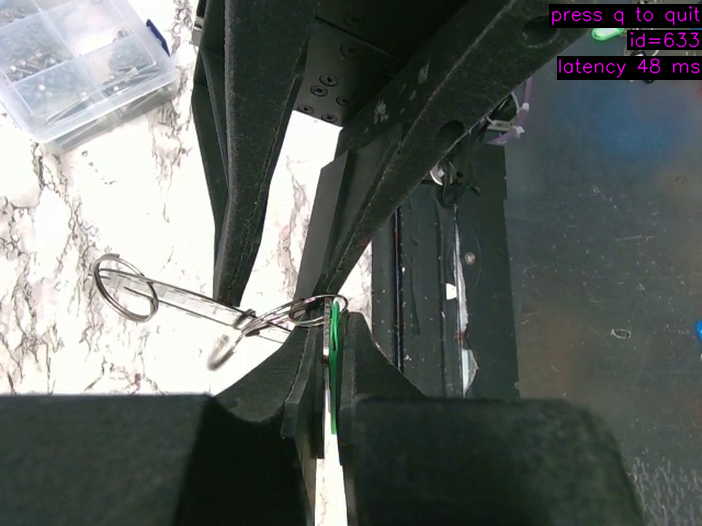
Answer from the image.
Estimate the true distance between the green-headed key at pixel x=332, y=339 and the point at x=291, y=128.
36.6 cm.
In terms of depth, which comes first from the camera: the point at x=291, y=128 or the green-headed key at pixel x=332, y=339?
The green-headed key at pixel x=332, y=339.
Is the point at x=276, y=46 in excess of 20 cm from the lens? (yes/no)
No.
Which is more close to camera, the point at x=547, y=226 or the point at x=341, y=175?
The point at x=341, y=175.
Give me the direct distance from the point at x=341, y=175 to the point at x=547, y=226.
40.9 cm.
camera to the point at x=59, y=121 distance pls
36.3 cm.
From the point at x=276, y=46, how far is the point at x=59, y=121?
36.5 cm.
